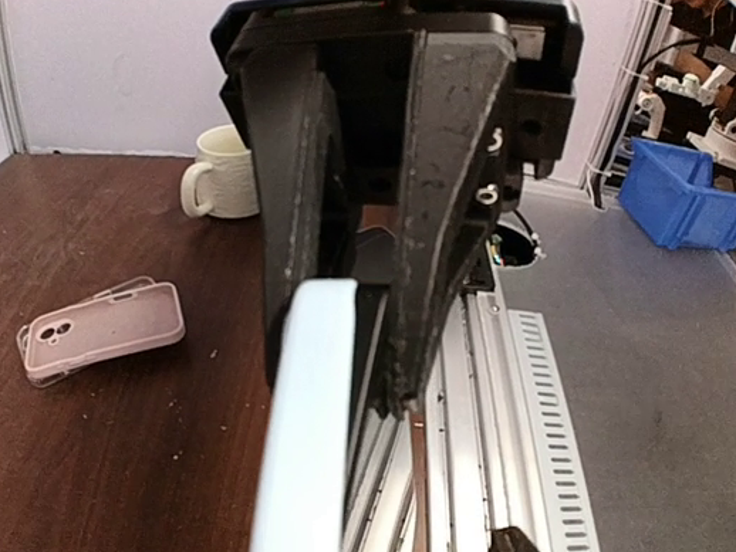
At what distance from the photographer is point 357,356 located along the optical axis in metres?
0.081

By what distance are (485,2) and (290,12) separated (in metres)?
0.051

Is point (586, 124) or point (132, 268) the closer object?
point (132, 268)

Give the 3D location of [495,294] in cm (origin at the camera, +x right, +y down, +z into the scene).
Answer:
(13.4, 1.9, 49.3)

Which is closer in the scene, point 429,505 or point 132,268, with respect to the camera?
point 429,505

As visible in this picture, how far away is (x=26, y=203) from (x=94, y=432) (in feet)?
1.382

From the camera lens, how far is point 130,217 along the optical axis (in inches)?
21.39

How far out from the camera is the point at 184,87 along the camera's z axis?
67.3 centimetres

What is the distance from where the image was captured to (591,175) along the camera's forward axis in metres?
0.704

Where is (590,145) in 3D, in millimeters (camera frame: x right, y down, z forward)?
(351, -212, 687)

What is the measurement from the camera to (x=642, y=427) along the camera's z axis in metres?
0.369

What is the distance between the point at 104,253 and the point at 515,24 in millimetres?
508

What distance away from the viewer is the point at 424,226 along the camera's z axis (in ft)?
0.300

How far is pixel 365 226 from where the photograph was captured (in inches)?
21.93

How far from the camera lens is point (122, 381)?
36.3 cm

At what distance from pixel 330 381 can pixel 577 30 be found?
0.102 meters

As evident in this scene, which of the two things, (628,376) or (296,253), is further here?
(628,376)

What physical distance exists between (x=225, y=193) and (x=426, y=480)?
381 mm

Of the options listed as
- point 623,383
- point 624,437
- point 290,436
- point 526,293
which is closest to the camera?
point 290,436

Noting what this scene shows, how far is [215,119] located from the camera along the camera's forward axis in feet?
2.318

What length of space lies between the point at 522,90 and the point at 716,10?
780 mm

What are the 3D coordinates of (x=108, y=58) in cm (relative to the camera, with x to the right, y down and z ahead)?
(-41.7, -35.0, 64.1)

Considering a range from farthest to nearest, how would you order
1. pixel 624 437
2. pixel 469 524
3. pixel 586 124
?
pixel 586 124 → pixel 624 437 → pixel 469 524
